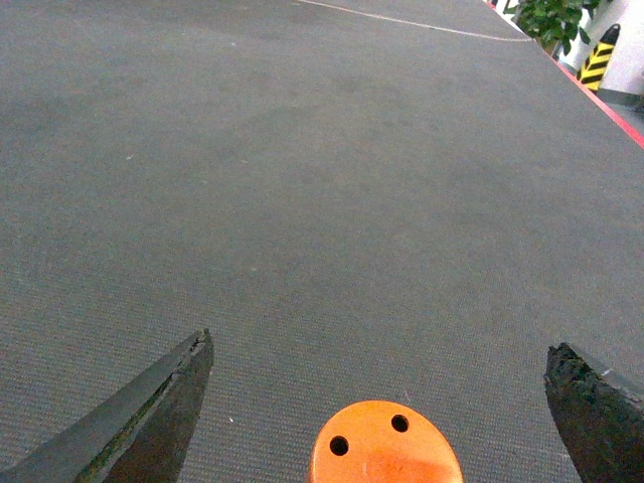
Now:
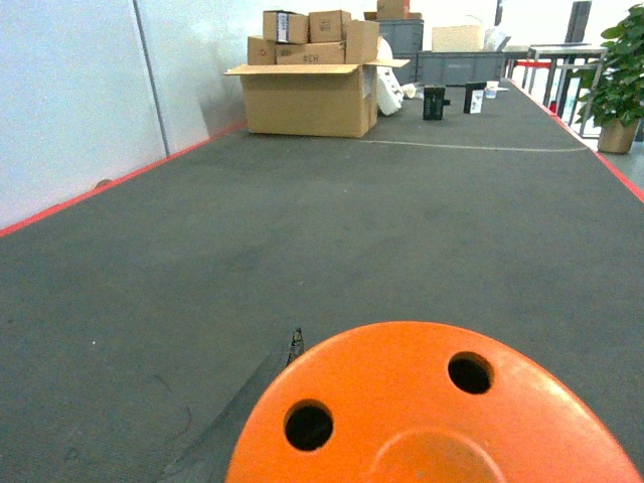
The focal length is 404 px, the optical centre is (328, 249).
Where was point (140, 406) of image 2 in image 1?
out of view
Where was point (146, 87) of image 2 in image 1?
out of view
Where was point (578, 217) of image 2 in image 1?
[527, 110]
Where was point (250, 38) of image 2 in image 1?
out of view
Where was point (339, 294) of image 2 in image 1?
[191, 179]
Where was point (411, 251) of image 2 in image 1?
[315, 126]
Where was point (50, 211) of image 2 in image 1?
out of view
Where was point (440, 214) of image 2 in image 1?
[360, 87]
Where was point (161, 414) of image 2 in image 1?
out of view
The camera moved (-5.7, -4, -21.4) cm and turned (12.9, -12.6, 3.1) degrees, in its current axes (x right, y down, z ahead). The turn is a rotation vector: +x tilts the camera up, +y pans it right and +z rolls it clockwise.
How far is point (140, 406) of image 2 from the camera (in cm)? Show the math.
Same point in image 1: out of view, so can't triangulate
Depth: about 41.8 cm
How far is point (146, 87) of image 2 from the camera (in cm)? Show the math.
Same point in image 1: out of view, so can't triangulate
Depth: about 123.2 cm
